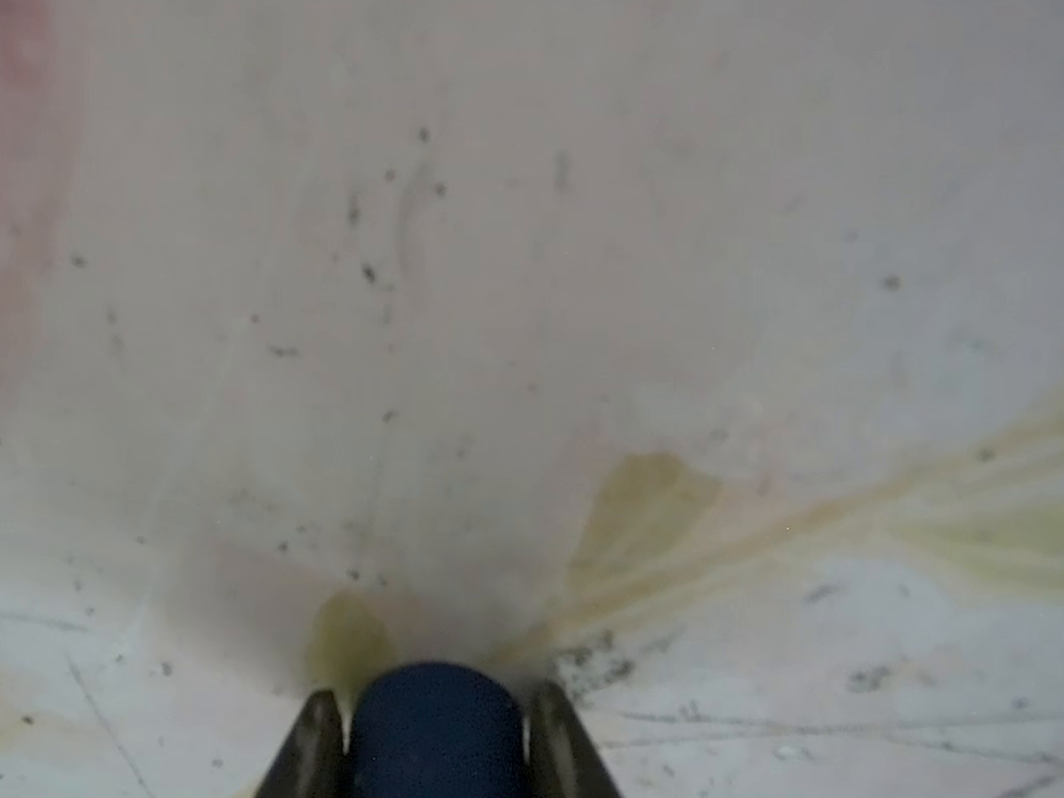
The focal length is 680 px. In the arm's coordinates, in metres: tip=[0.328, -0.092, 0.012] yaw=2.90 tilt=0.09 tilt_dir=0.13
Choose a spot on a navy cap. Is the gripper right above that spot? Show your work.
Navy cap: at (435, 784)
Going straight down, the gripper lands at: (436, 729)
Offset right in the picture ~ 0.001 m
Offset up in the picture ~ 0.009 m, ignoring height (the point only appears below the landing spot because of the viewpoint)
Picture right, in the arm's axes = (cos(yaw), sin(yaw)) = (cos(2.90), sin(2.90)) = (-0.971, 0.239)
Picture up, in the arm's axes = (-sin(yaw), cos(yaw)) = (-0.239, -0.971)
Move = offset right * picture right + offset up * picture up = 0.001 * (-0.971, 0.239) + 0.009 * (-0.239, -0.971) = (-0.003, -0.008) m
Target = tip + move = (0.328, -0.092) + (-0.003, -0.008) = (0.325, -0.100) m
Distance to move = sqrt((-0.003)**2 + (-0.008)**2) = 0.009 m
Lined up (within 0.02 m)? 0.009 < 0.02, so yes
